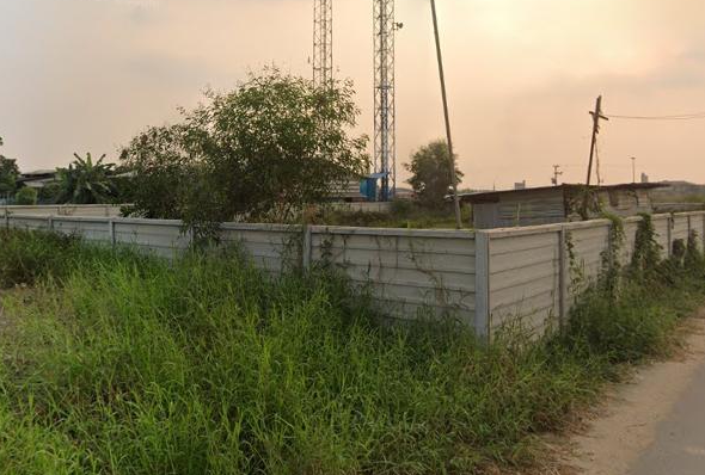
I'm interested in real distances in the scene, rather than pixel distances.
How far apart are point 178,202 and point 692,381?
22.3 feet

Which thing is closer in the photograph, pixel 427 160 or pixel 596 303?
pixel 596 303

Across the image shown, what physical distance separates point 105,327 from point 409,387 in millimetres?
2301

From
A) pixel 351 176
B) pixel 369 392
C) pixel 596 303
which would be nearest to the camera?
pixel 369 392

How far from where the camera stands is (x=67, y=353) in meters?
4.07

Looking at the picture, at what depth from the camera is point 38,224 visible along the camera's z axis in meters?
12.4

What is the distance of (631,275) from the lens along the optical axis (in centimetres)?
865

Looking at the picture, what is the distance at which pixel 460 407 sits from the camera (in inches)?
157

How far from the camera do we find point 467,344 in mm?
4817

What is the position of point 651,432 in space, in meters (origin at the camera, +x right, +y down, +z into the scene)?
(2.07, 1.33, 4.33)

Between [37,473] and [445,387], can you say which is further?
[445,387]

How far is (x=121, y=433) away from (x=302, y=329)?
1662 millimetres

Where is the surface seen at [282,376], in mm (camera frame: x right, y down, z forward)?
(-438, 851, 3892)

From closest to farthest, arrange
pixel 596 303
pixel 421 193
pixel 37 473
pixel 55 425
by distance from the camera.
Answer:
pixel 37 473 < pixel 55 425 < pixel 596 303 < pixel 421 193

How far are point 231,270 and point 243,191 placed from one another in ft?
5.02

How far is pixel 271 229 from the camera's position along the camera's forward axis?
262 inches

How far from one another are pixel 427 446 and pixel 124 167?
848 cm

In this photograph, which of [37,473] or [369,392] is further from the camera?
[369,392]

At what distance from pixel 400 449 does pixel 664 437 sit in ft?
6.49

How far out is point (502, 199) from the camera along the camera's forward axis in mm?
21964

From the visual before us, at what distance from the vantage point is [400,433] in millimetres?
3629

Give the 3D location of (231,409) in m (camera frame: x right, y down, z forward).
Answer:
(-0.71, 0.99, 3.67)

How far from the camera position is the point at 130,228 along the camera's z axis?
946 centimetres
